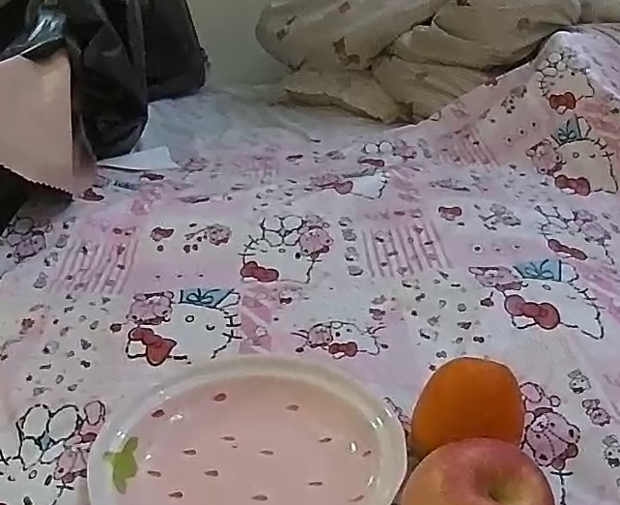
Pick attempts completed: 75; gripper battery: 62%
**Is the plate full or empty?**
Empty

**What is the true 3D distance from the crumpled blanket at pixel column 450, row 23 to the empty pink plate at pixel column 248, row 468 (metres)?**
0.887 m

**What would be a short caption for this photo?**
Fruit and a plate on Hello Kitty bedding

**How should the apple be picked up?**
Gently, to avoid bruising it

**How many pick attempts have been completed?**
75 pick attempts have been completed.

